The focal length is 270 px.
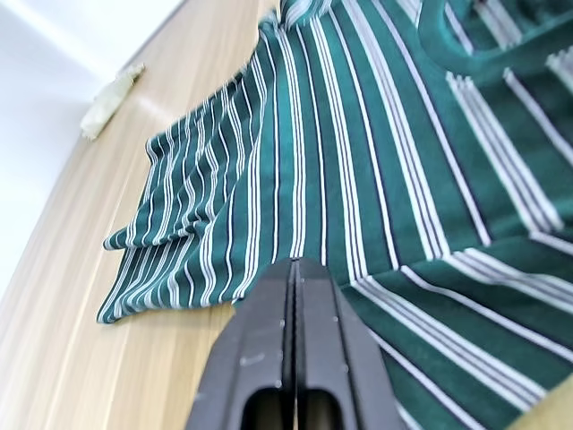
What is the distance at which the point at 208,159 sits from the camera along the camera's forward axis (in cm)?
27.8

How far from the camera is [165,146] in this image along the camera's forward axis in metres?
0.36

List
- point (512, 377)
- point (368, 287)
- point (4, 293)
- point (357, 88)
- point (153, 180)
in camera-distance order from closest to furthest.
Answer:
1. point (512, 377)
2. point (368, 287)
3. point (357, 88)
4. point (153, 180)
5. point (4, 293)

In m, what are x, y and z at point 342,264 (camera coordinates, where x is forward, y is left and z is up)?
(0.143, -0.027, -0.016)

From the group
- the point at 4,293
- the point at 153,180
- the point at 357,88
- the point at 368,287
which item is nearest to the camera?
the point at 368,287

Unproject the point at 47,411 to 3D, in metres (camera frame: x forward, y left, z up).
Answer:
(0.282, 0.260, -0.189)

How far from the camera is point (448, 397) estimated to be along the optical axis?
0.10 meters

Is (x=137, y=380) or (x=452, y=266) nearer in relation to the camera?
(x=452, y=266)

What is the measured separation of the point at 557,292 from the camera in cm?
9.6

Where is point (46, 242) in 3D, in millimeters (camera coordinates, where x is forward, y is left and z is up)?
(546, 494, -15)

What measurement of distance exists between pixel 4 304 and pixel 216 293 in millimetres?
690

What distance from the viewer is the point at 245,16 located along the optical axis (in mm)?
387

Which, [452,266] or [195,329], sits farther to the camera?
[195,329]

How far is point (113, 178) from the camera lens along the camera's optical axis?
454 millimetres

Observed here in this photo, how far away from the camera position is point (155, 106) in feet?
1.55

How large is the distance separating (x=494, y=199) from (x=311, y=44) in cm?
20.9

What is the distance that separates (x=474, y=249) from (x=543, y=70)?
94mm

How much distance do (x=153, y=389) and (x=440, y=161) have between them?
0.24 meters

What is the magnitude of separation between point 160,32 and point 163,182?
23.65 inches

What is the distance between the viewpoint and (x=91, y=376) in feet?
0.84

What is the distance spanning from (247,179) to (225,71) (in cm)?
22.6

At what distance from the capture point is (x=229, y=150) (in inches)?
10.38

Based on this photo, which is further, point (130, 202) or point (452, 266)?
point (130, 202)
